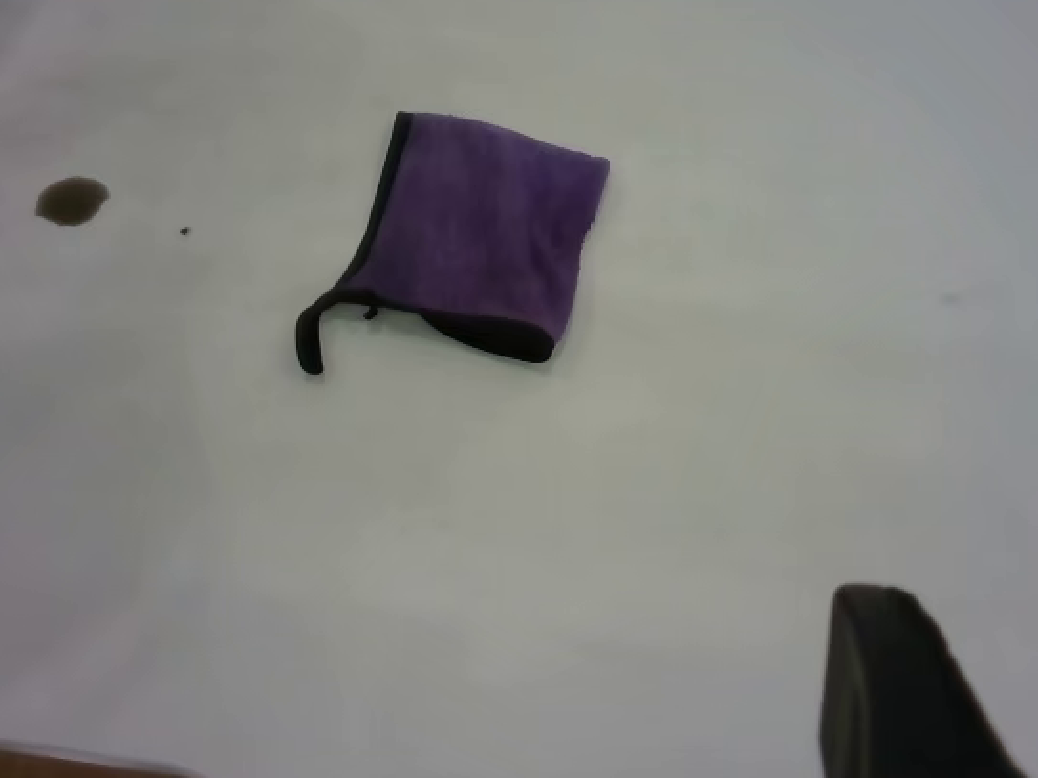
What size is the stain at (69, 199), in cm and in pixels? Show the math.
Real size ≈ 3.0 cm
Opposite edges: (45, 189), (98, 211)
Size in the image = √((98 − 45)² + (211 − 189)²) = 57 px
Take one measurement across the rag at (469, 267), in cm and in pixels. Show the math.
Real size ≈ 10.8 cm
Opposite edges: (362, 239), (575, 295)
Size in the image = √((575 − 362)² + (295 − 239)²) = 220 px
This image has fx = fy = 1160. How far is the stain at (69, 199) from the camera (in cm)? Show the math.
Depth = focal length × real size / size in the image = 1160 × 3.0 / 57 = 61.1 cm
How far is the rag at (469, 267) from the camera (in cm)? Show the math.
Depth = focal length × real size / size in the image = 1160 × 10.8 / 220 = 56.9 cm
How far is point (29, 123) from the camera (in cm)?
60.3
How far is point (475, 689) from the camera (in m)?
0.464
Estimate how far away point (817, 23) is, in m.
0.663
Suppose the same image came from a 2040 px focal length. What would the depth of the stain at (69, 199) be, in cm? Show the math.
Depth = focal length × real size / size in the image = 2040 × 3.0 / 57 = 107.4 cm
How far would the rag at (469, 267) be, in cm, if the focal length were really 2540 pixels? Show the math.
Depth = focal length × real size / size in the image = 2540 × 10.8 / 220 = 124.7 cm
